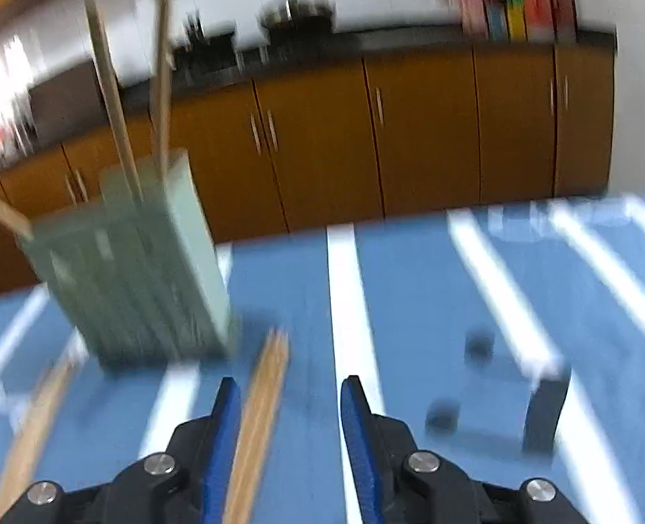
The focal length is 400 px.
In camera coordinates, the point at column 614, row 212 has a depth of 39.3 centimetres.
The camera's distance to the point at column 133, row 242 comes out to 22.6 centimetres.
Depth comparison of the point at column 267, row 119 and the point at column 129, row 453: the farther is the point at column 267, row 119.
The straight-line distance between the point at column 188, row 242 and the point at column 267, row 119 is 116.6 centimetres.
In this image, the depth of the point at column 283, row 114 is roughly 129.1 centimetres.
